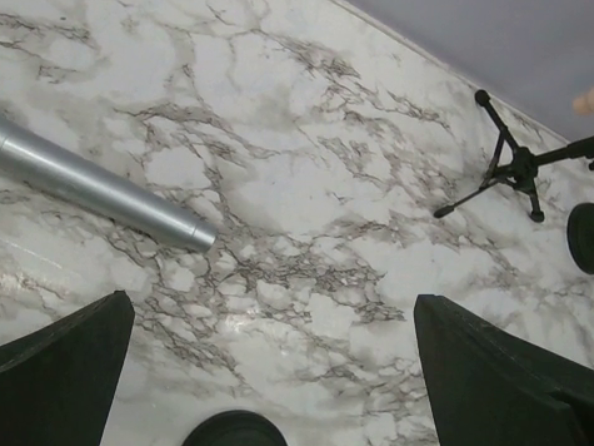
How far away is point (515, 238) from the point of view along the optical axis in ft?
2.16

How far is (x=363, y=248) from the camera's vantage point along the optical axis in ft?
1.74

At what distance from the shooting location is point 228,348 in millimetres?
437

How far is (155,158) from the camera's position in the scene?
433 millimetres

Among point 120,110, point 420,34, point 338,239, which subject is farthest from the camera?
point 420,34

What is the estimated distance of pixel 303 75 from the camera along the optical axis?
52.6cm

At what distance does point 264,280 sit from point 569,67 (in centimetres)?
47.3

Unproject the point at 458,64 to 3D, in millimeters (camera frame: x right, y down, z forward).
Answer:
(211, -206, 648)

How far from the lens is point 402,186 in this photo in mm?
571

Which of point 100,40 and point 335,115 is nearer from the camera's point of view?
point 100,40

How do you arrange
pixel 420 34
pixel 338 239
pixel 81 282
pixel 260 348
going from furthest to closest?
pixel 420 34
pixel 338 239
pixel 260 348
pixel 81 282

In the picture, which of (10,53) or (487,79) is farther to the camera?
(487,79)

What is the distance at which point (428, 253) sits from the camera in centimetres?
57.5

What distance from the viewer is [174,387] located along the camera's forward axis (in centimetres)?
40.9

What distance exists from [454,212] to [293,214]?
23.0cm

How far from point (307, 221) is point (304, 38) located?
0.20 meters

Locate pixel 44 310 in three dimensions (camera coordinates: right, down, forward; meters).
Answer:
(-0.194, 0.067, 0.371)

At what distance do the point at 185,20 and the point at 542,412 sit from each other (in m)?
0.47

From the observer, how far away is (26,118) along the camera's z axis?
1.268 ft

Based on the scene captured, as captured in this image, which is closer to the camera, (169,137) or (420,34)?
(169,137)

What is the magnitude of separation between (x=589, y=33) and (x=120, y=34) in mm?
506

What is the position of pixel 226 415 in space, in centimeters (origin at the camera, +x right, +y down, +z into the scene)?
(-6.1, 16.8, 42.1)

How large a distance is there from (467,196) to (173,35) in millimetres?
394
